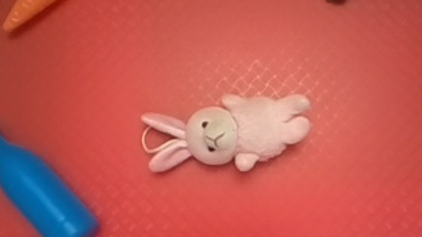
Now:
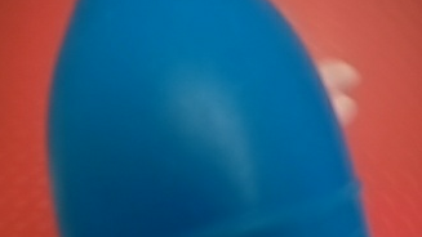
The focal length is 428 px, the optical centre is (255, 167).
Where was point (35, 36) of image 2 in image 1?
[87, 95]
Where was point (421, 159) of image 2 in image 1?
[372, 158]
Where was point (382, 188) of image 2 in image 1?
[344, 182]
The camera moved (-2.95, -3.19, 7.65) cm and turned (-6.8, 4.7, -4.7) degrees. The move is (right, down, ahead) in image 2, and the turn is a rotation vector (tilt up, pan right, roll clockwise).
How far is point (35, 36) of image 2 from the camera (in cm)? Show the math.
In image 1: (87, 95)
Lens distortion: too large to triangulate
Depth by eye ≈ 20.5 cm
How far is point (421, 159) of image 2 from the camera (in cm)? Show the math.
In image 1: (372, 158)
Lens distortion: small
Without the rotation = (372, 158) rotated by (6.8, -4.7, 4.7) degrees = (338, 116)
Shift in x = 338 - 421 = -83 px
Pixels from centre = 338 - 255 = 83 px
Depth = (focal length * move right - pixels from centre * move ahead) / shift = (428 * (-2.95) - 83 * 7.65) / (-83) = (-1262.6 - 634.95) / (-83) = -1897.55 / (-83) = 22.9 cm
